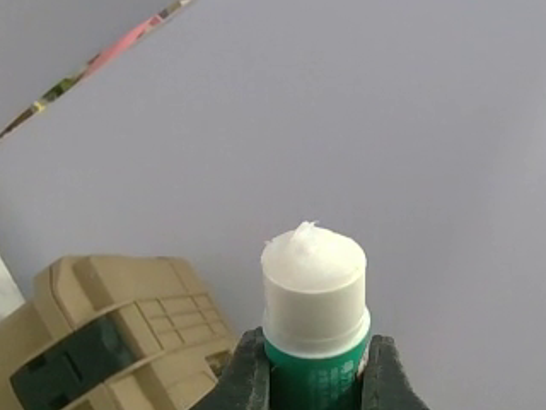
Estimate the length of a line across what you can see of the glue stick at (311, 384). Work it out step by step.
Physical span ≈ 1.4 cm
Endpoints: (271, 385), (357, 383)
Span in pixels = √((357 - 271)² + (385 - 383)²) = 86 px
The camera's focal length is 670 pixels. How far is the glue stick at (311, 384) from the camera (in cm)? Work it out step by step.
Distance from the camera = focal length · physical span / span in pixels = 670 · 1.4 / 86 = 10.9 cm
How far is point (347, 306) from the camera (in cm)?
11.5
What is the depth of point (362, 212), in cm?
82.1
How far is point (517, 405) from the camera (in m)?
0.788
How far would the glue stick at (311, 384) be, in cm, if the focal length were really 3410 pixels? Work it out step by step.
Distance from the camera = focal length · physical span / span in pixels = 3410 · 1.4 / 86 = 55.5 cm
